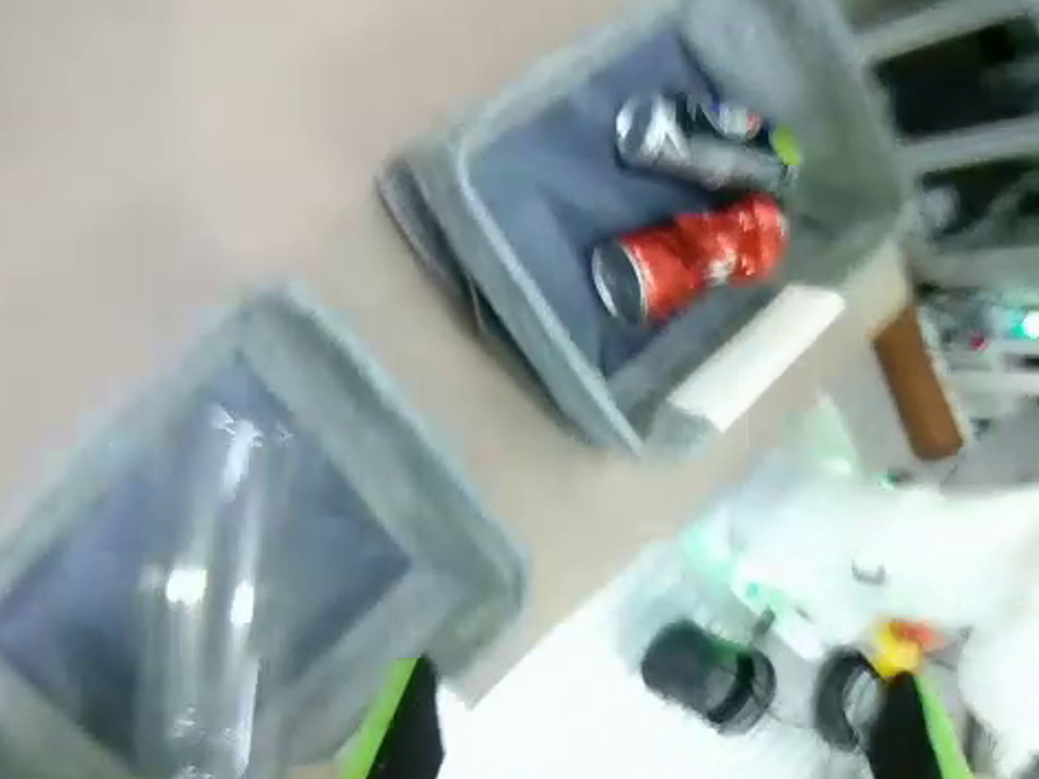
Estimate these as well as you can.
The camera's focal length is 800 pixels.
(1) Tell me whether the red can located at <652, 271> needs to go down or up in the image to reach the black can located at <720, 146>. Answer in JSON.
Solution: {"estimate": "up"}
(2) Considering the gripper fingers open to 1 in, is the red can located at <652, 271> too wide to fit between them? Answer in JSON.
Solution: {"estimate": true}
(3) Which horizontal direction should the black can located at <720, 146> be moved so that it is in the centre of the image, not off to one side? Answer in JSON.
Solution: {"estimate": "left"}
